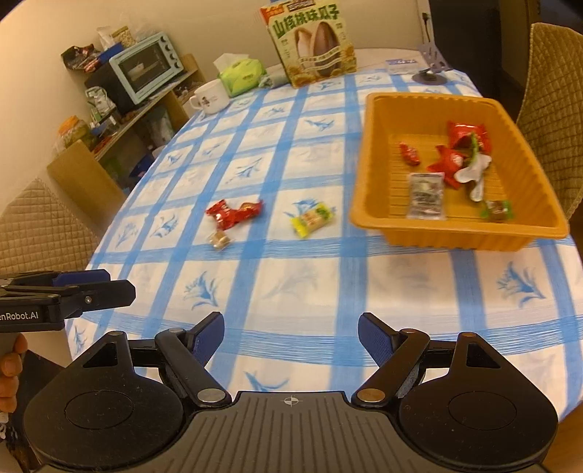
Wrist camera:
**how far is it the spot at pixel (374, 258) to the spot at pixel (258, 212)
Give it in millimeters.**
163 millimeters

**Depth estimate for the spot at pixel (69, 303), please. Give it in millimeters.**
130 millimeters

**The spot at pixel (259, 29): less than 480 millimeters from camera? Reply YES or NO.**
NO

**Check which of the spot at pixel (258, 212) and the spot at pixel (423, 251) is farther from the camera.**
the spot at pixel (258, 212)

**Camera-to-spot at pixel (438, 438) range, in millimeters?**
39 millimeters

